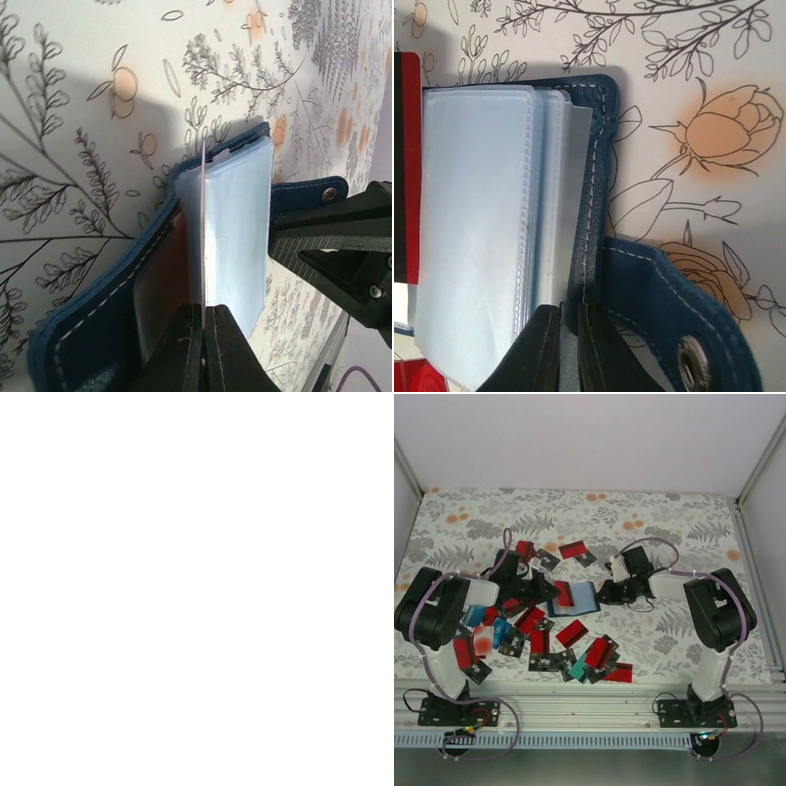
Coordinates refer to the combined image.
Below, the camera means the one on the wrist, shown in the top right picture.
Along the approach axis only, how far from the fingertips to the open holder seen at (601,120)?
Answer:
Approximately 0.7 inches
